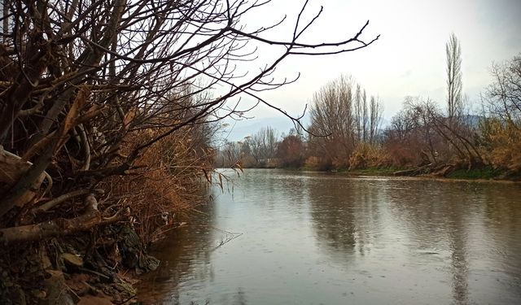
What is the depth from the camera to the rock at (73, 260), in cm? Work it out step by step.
Edges: (61, 255), (83, 263)
Physical size parallel to the image plane: about 28.5 cm
Size in the image = sqrt((83 - 61)^2 + (263 - 255)^2) = 23 px
Focal length: about 430 px
Depth = focal length * physical size / size in the image = 430 * 28.5 / 23 = 532.8 cm
